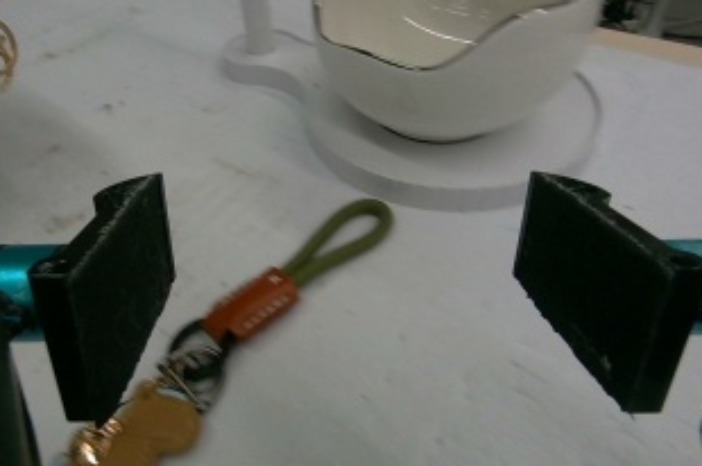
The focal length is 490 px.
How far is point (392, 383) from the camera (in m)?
0.18
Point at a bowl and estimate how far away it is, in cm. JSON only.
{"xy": [454, 35], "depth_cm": 27.8}
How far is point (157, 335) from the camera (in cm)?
20.6
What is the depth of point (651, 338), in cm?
7.4
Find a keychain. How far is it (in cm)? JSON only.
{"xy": [116, 451], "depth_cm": 16.6}
